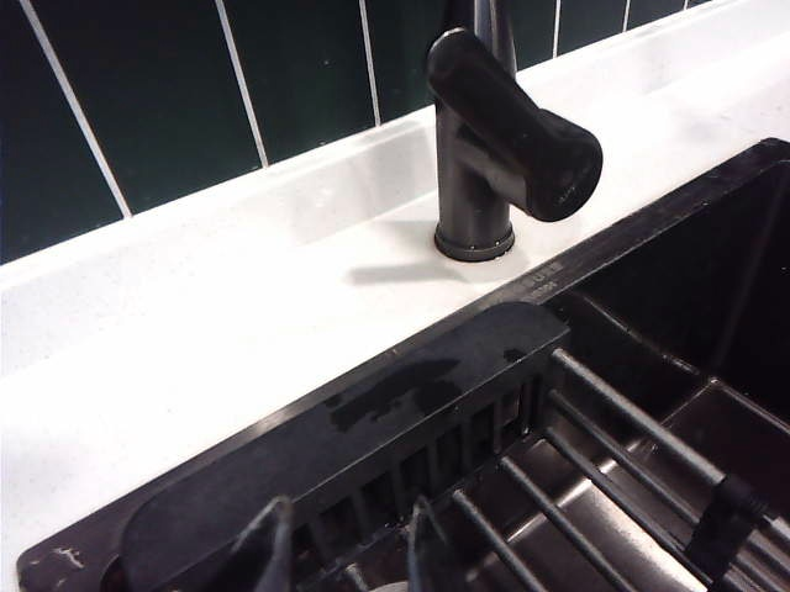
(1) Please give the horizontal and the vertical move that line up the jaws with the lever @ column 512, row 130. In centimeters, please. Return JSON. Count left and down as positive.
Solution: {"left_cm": -4.9, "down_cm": -3.1}
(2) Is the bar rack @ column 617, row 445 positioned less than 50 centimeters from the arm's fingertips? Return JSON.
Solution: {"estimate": true}
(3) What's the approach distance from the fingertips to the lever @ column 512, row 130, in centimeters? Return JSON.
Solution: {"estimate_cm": 15.8}
